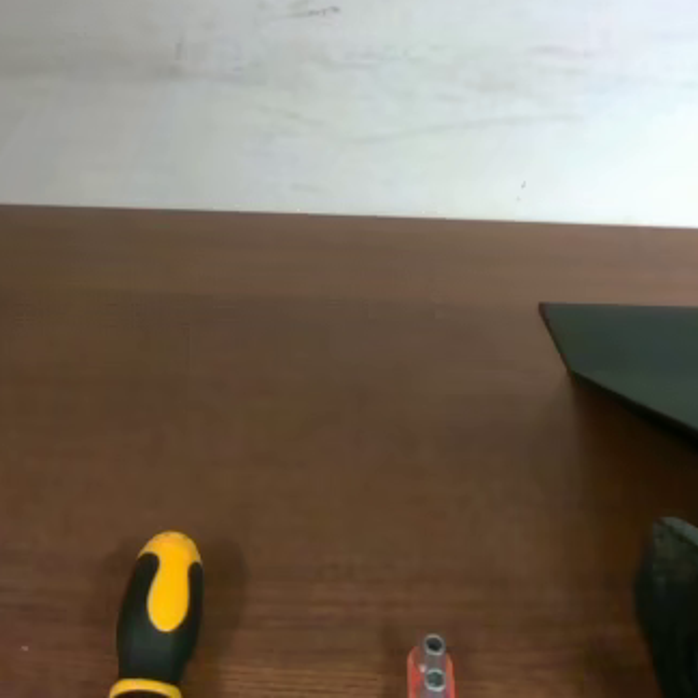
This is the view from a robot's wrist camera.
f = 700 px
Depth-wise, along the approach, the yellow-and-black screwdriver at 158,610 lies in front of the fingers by 103 millimetres.
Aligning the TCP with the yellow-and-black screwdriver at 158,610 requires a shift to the left.
